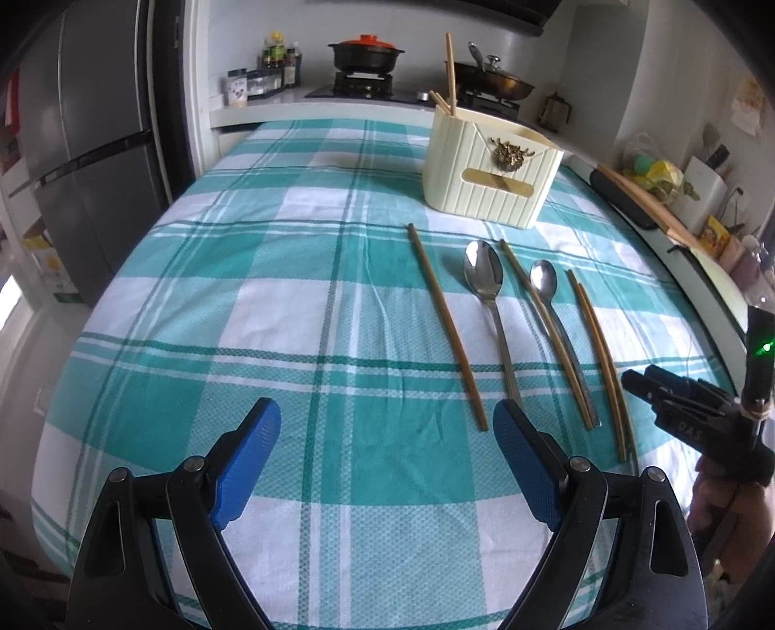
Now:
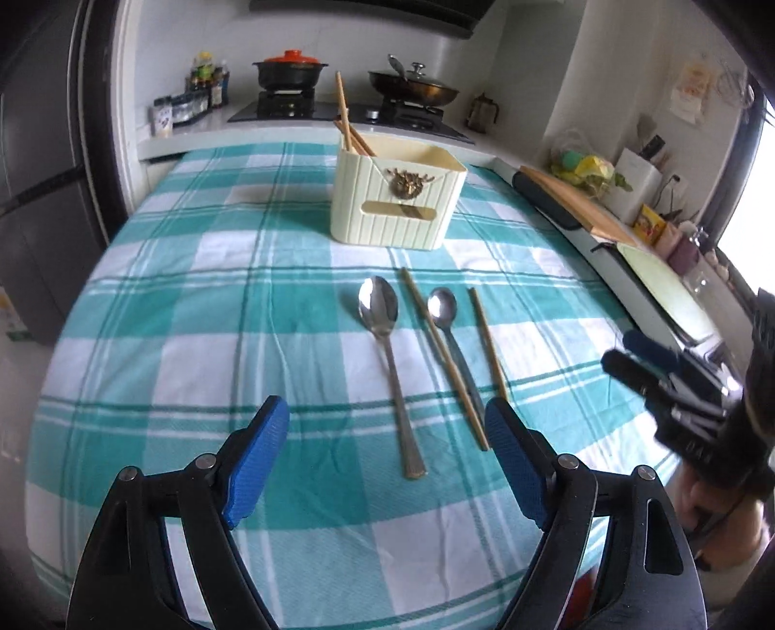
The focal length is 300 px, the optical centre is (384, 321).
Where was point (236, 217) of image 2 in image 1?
[323, 177]
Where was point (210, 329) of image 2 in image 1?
[297, 274]
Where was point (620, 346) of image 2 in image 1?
[694, 347]
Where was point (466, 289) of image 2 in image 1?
[562, 268]
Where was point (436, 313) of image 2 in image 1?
[539, 285]
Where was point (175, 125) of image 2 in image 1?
[249, 97]
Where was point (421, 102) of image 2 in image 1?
[497, 94]
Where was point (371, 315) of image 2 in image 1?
[476, 277]
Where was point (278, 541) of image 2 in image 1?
[362, 519]
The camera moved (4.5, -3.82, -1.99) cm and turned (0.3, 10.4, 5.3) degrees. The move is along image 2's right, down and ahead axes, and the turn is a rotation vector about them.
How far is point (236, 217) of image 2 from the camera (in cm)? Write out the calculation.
In image 1: (323, 177)
Lens distortion: too large to triangulate
Estimated depth ≈ 38.7 cm
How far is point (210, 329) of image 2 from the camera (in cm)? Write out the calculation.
In image 1: (297, 274)
Lens distortion: too large to triangulate
Estimated depth ≈ 25.6 cm
